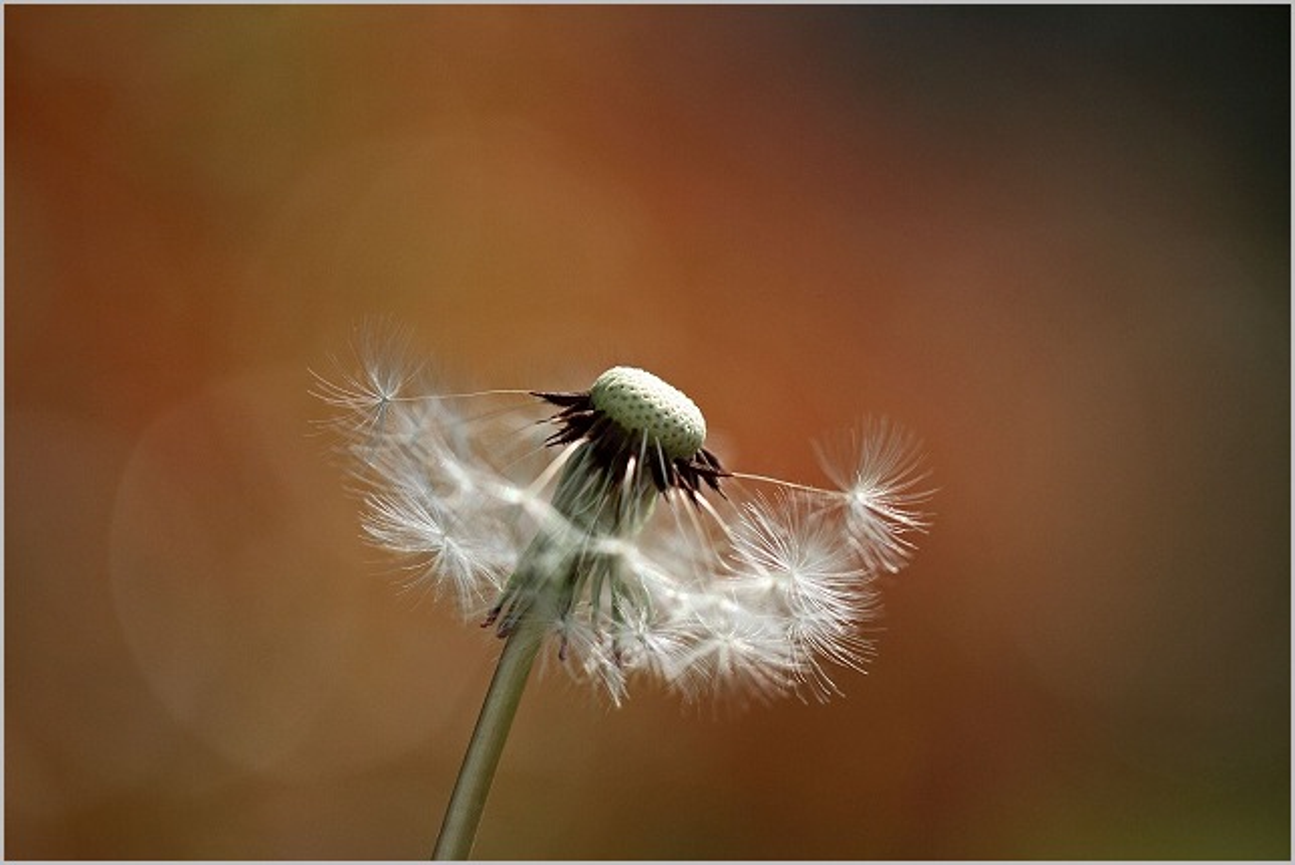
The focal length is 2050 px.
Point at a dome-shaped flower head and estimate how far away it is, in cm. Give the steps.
Position in the image: (632, 528)
Opposite edges: (348, 449), (873, 594)
Size in pixels = √((873 - 348)² + (594 - 449)²) = 545 px
Real size ≈ 4.1 cm
Distance = focal length · real size / size in pixels = 2050 · 4.1 / 545 = 15.4 cm
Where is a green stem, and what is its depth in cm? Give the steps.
Position in the image: (487, 745)
Opposite edges: (447, 857), (527, 626)
Size in pixels = √((527 - 447)² + (857 - 626)²) = 244 px
Real size ≈ 1.6 cm
Distance = focal length · real size / size in pixels = 2050 · 1.6 / 244 = 13.4 cm
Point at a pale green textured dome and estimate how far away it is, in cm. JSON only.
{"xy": [650, 409], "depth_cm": 14.4}
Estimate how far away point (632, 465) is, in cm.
14.5
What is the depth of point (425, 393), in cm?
16.3
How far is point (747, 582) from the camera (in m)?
0.160
